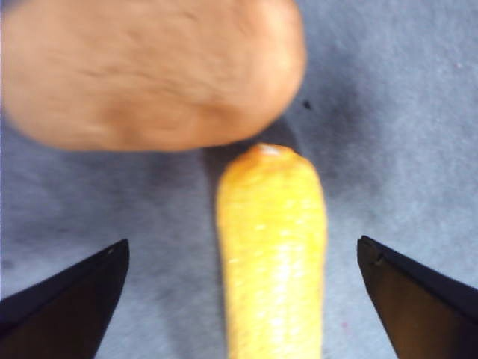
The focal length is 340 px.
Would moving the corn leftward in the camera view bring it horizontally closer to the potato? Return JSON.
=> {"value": "yes"}
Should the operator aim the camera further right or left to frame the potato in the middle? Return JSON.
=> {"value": "left"}
